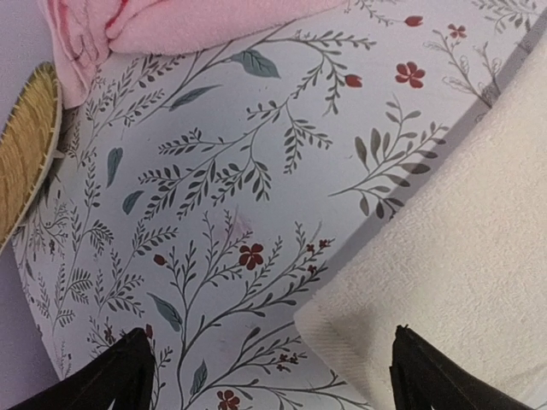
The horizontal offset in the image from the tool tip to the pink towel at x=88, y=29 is 15 cm to the left.
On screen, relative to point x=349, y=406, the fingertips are higher.
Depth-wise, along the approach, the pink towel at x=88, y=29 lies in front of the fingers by 16 cm.
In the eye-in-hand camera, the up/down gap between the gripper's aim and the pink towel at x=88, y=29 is 14 cm up.
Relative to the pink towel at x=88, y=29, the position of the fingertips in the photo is lower.
